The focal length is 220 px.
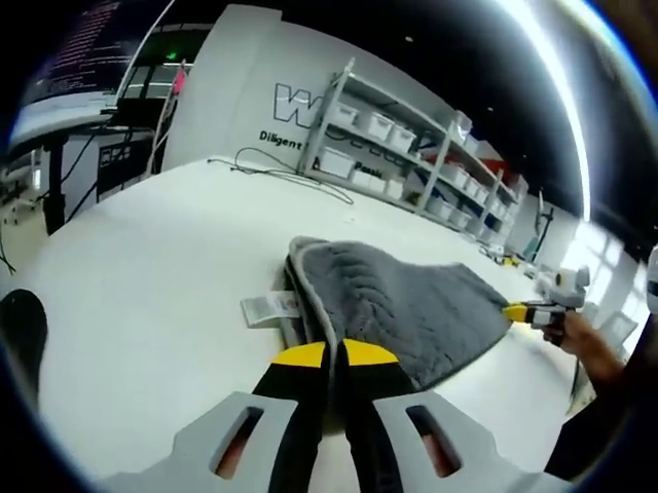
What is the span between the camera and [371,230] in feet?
1.698

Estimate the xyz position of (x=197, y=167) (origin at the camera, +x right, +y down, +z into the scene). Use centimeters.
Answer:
(-40.2, -23.1, 52.7)

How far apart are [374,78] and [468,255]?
2.795 meters

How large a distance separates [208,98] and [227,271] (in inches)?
113.28

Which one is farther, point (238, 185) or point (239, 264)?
point (238, 185)

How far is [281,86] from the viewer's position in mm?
2070

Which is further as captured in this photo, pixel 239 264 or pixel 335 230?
pixel 335 230

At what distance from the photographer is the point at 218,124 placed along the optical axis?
2.074 metres

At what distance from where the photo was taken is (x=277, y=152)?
242.8 cm

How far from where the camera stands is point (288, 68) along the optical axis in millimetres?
1980

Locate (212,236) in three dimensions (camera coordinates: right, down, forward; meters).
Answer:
(-0.144, -0.011, 0.231)

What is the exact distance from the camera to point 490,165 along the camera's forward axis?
331.3 centimetres

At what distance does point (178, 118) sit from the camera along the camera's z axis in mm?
1863

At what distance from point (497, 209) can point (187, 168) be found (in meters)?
4.462

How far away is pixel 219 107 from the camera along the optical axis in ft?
6.489

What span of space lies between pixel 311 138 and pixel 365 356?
270.7cm

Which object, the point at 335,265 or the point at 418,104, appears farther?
the point at 418,104
